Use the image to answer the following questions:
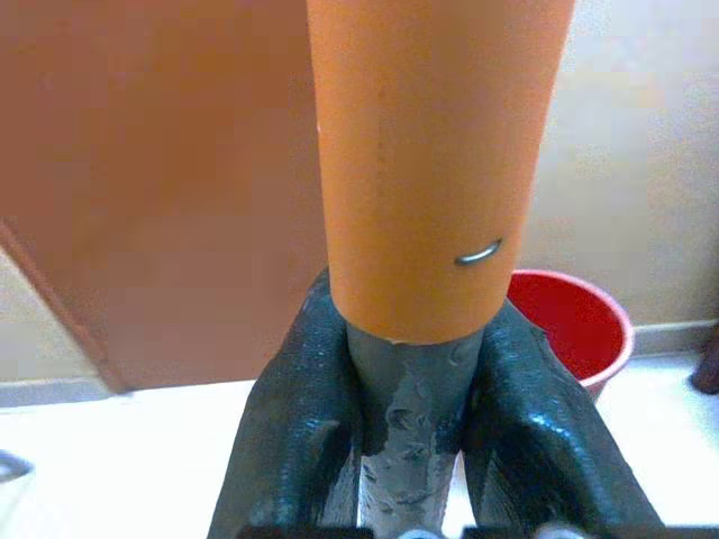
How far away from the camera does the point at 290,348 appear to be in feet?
0.219

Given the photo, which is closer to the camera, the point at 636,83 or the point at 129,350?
the point at 636,83

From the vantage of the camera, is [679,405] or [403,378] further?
[679,405]

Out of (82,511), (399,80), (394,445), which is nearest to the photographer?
(399,80)

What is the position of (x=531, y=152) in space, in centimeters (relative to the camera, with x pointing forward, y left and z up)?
(6.0, -2.2, 1.6)

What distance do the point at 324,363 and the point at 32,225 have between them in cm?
94.2

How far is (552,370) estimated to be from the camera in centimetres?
6.3

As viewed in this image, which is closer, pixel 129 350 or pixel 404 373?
pixel 404 373

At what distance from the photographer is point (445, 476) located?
81mm

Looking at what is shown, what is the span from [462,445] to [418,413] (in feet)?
0.046

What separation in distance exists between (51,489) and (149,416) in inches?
8.08

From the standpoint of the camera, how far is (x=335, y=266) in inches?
2.43

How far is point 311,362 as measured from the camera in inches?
2.50

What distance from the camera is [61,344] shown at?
94.7 centimetres

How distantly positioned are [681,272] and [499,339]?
98.7cm

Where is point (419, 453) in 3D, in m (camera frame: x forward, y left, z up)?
(0.074, -0.009, -0.029)

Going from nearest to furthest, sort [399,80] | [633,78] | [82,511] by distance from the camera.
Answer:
[399,80] → [633,78] → [82,511]

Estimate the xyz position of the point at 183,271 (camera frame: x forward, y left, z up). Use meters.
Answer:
(0.849, 0.336, -0.001)

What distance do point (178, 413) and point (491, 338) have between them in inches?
40.87

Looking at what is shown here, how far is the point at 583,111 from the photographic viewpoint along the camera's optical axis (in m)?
0.673

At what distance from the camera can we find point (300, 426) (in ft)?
0.188

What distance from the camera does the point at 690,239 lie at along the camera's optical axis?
82.3 cm
